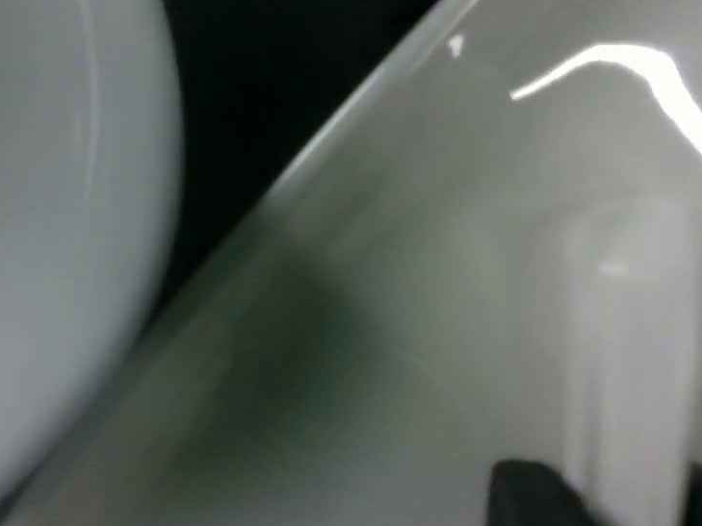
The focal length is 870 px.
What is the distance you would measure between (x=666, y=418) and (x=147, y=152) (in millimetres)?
74

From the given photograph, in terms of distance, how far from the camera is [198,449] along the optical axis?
11.2 cm

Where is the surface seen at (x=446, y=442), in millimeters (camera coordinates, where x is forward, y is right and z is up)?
(114, 12, -23)

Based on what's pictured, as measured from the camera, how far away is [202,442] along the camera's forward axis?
11.2 centimetres

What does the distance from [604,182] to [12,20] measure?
74 mm

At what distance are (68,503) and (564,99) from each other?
82 millimetres

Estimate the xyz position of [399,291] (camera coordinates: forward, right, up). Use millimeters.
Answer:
(112, 6, -4)

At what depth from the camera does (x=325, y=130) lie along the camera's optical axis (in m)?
0.109

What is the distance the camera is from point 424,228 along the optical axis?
0.365 feet

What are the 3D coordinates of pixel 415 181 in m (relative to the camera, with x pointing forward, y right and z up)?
(0.110, 0.008, 0.010)

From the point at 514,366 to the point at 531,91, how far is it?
0.035 meters

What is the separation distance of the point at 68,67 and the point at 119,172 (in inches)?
0.54

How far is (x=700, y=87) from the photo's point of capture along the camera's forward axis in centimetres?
11.2

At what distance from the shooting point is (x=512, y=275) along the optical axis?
113mm

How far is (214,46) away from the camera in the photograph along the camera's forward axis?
10.5 centimetres

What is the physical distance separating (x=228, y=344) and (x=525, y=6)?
0.055 metres

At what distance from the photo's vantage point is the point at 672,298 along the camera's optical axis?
114mm

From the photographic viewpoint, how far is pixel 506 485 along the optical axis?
0.338 feet
